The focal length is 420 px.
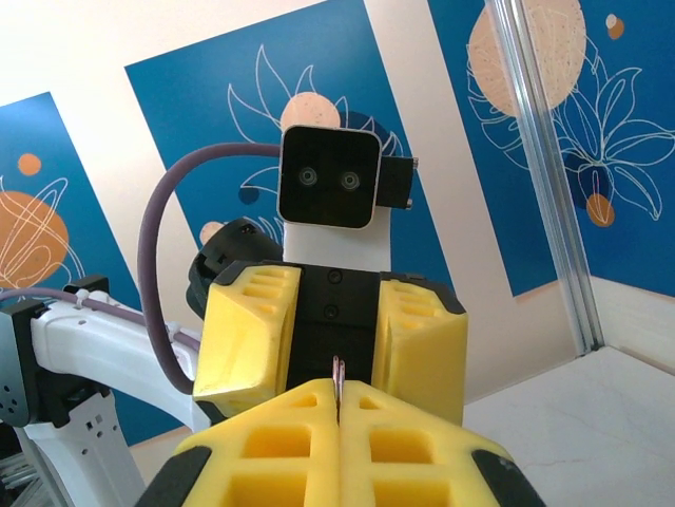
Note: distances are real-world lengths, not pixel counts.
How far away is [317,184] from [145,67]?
642 mm

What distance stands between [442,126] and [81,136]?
61.5 centimetres

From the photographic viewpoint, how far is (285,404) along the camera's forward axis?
0.256ft

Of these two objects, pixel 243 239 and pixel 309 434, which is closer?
pixel 309 434

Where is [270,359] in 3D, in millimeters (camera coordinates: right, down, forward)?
(-15, 24, 95)

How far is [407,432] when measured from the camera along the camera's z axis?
0.07m

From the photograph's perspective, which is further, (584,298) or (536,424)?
(584,298)

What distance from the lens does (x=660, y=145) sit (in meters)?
0.55

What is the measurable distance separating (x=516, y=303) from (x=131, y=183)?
0.74m

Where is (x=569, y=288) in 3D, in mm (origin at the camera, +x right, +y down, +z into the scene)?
(456, 69, 803)

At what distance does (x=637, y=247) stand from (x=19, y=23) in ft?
3.38

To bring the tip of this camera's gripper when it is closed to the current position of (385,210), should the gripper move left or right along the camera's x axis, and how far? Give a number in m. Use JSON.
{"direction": "right", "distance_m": 0.021}

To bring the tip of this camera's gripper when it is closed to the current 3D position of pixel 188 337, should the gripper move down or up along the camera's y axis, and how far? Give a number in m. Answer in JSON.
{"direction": "down", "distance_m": 0.034}

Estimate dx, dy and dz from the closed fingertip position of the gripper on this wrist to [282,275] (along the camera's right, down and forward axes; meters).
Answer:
(-0.021, -0.026, 0.059)

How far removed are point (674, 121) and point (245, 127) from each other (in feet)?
2.01

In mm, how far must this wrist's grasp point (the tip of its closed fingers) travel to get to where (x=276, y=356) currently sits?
18

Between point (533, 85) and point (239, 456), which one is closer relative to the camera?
point (239, 456)

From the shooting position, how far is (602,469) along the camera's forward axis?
527 mm

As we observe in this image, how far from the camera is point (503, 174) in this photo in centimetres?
77.1

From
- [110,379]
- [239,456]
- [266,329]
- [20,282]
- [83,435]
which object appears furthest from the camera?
[20,282]

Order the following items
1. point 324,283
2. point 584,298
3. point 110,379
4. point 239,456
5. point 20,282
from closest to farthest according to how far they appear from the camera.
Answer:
point 239,456 < point 324,283 < point 110,379 < point 20,282 < point 584,298

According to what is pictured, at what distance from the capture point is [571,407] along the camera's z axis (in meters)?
0.65

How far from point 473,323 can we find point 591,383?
21.5 centimetres

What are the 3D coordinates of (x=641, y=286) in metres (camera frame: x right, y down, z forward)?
(0.496, 0.054, 0.665)

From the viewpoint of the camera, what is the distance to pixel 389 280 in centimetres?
16.3

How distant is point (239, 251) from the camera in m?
0.26

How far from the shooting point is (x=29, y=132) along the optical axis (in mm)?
664
